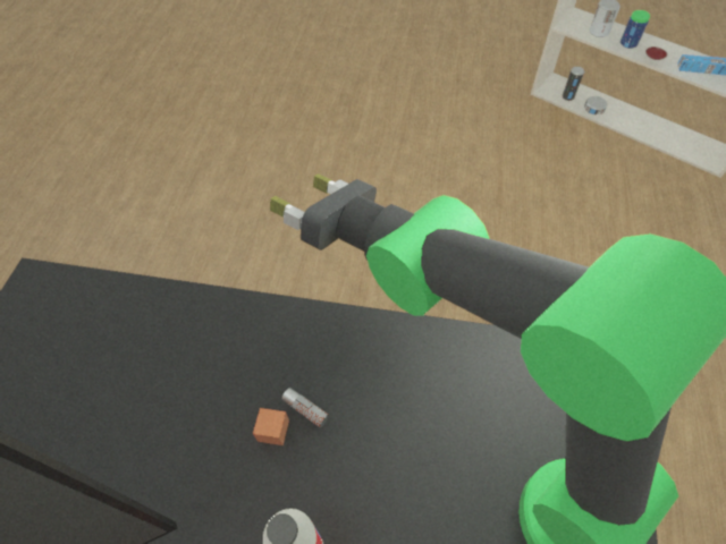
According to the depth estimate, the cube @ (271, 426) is 28.4 in from the camera.
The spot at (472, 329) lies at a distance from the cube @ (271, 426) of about 13.4 in.
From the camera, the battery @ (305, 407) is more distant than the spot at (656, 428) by 13.0 in.
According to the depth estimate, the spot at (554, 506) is 22.1 in from the camera.
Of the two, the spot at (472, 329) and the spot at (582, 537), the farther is the spot at (472, 329).
